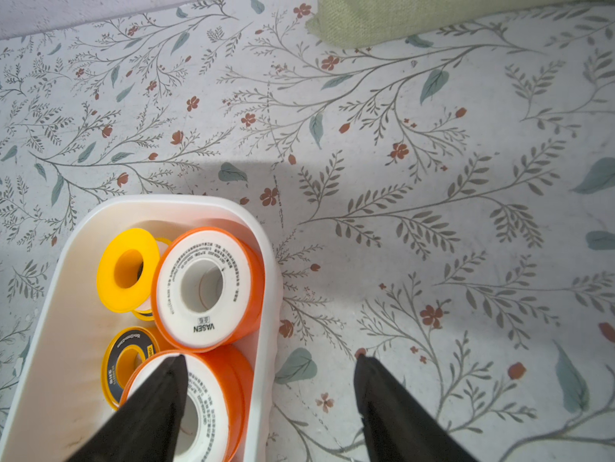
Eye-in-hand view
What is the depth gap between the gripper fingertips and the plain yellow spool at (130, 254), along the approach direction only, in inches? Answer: 4 in
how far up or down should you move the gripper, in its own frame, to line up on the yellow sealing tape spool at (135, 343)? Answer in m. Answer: down by 0.08 m
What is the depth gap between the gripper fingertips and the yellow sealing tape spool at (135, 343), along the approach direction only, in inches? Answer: 3 in
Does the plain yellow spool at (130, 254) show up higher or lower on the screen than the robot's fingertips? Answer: higher
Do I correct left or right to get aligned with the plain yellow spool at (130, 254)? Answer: left
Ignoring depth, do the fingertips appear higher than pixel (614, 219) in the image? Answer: no
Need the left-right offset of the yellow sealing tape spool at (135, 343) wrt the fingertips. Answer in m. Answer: left by 0.11 m
